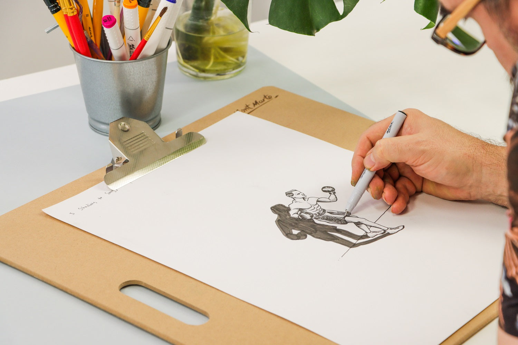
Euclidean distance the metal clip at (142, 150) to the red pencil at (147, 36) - 138 mm.
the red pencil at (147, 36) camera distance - 912 mm.
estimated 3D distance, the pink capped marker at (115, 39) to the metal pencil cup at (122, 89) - 64 mm.
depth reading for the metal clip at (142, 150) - 893 mm.
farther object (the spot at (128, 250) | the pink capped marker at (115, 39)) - The pink capped marker at (115, 39).
